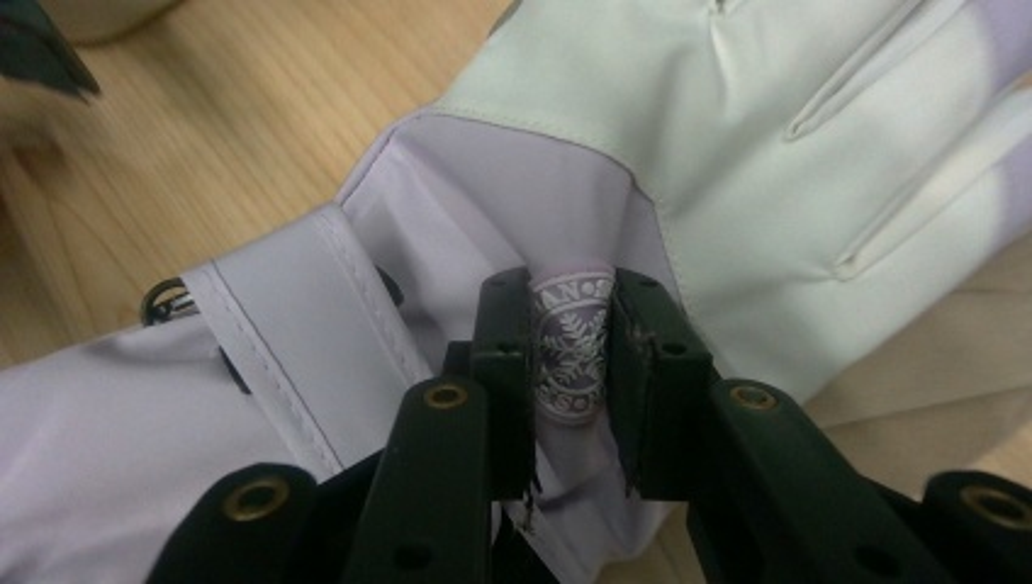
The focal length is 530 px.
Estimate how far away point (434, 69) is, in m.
0.19
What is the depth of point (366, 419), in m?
0.10
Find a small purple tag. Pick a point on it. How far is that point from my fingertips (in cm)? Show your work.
Where the fingertips would meet: at (557, 322), depth ≈ 11.2 cm
Small purple tag: at (570, 295), depth ≈ 10.0 cm
Forward = object depth - fingertip depth = 10.0 - 11.2 = -1.2 cm
Right of the fingertips ≈ 0.2 cm
Down from the fingertips ≈ -0.6 cm
Straight-line distance = √(forward² + right² + down²) = √((-1.2)² + 0.2² + (-0.6)²) = 1.4 cm
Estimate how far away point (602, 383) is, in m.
0.10
